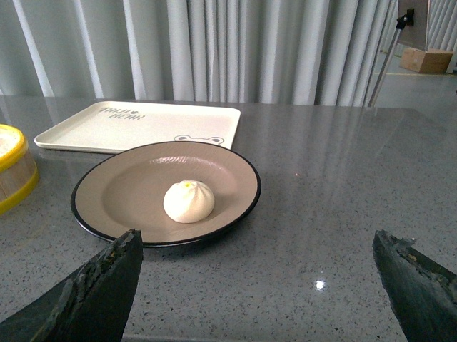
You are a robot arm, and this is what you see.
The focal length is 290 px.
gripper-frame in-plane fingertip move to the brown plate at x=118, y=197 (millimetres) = 149 to the left; 135 down
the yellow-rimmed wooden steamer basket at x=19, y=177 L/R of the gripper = left
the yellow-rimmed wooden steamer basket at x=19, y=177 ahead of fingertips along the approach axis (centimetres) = 25.3
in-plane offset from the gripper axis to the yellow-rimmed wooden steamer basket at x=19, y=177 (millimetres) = 294 to the left; 126 down
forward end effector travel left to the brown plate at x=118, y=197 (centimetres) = 22.0
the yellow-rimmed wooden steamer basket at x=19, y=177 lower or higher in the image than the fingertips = higher
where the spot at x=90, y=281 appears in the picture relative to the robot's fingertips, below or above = below
